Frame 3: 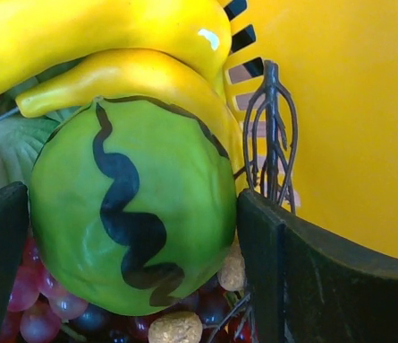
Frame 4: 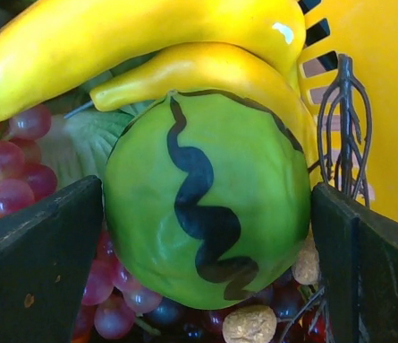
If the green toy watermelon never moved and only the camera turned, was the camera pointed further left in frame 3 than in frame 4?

no

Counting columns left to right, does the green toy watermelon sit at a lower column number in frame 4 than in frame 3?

no

